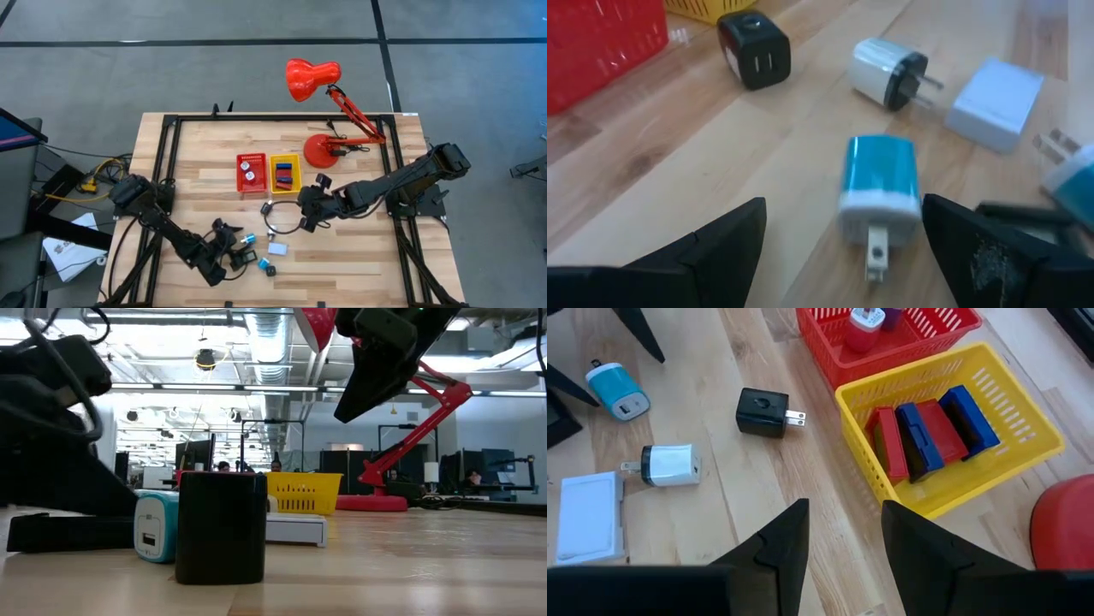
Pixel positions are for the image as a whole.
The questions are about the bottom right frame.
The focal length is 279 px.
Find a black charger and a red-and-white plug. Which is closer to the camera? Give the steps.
Black charger: at (761, 412), depth ≈ 21.8 cm
Red-and-white plug: at (862, 328), depth ≈ 26.4 cm
Comparison: 21.8 < 26.4
Answer: black charger
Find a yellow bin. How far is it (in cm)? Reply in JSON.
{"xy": [1026, 410], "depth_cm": 22.8}
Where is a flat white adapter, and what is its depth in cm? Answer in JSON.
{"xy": [589, 518], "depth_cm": 19.0}
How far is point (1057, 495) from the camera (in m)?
0.242
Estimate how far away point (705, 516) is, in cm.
21.6
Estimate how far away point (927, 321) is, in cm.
29.7
